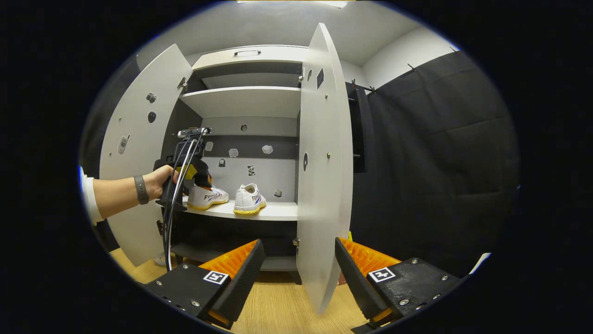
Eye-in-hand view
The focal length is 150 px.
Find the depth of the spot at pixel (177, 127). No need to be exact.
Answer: That's 41 centimeters.
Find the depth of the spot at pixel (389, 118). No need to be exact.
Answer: That's 79 centimeters.
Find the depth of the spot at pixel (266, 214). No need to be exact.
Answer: That's 40 centimeters.
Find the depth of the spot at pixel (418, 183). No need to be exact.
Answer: That's 57 centimeters.
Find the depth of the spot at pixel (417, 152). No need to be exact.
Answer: That's 59 centimeters.
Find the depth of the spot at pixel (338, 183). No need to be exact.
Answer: That's 15 centimeters.
